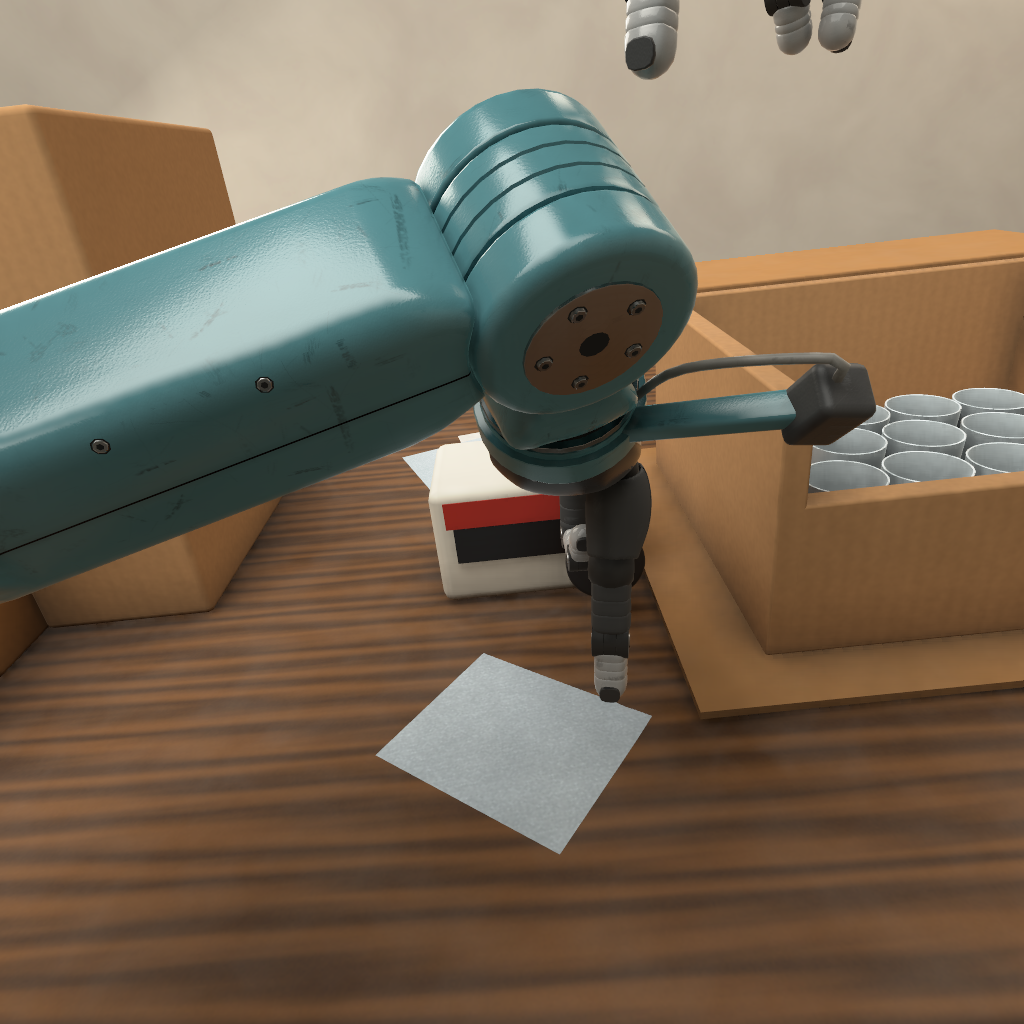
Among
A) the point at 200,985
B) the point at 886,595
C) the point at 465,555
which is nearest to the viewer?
the point at 200,985

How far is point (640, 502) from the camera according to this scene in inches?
12.00

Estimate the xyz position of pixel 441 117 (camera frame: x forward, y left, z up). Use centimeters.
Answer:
(205.6, 21.1, 118.1)

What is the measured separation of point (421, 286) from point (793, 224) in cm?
242.3

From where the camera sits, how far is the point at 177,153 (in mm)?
548

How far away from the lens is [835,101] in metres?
2.070

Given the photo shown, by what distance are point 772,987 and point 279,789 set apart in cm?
24.9

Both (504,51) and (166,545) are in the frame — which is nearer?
(166,545)

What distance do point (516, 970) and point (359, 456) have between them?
0.216m

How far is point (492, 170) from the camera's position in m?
0.175

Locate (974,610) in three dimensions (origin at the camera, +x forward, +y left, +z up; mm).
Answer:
(401, -270, -57)

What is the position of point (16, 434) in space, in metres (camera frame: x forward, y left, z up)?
(0.159, 0.115, 0.018)

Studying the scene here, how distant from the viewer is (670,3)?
206mm

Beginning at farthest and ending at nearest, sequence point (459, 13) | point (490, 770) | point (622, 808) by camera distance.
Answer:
point (459, 13), point (490, 770), point (622, 808)

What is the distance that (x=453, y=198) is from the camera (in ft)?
0.594

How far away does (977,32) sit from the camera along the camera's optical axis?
2.003 meters

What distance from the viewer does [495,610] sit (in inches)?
19.45

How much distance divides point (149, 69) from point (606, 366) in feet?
7.932

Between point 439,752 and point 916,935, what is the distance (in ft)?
0.751

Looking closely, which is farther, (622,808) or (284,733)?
(284,733)

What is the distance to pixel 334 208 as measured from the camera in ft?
0.587

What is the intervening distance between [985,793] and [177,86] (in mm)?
2474

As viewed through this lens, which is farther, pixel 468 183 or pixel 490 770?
pixel 490 770
